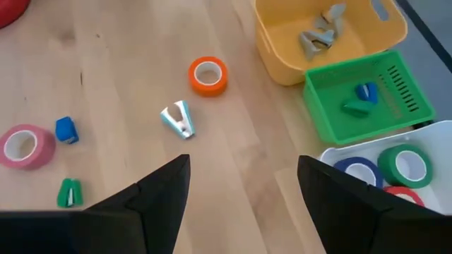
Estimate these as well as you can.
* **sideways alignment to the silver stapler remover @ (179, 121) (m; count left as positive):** 0.081
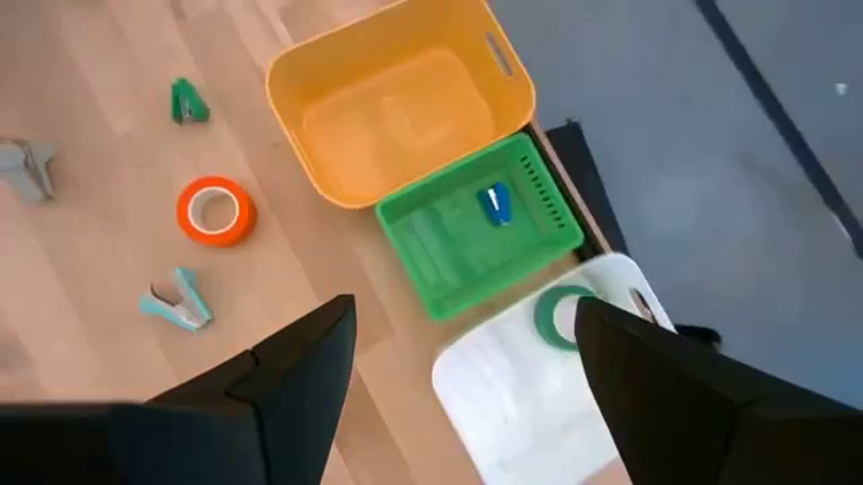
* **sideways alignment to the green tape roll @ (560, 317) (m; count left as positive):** -0.109
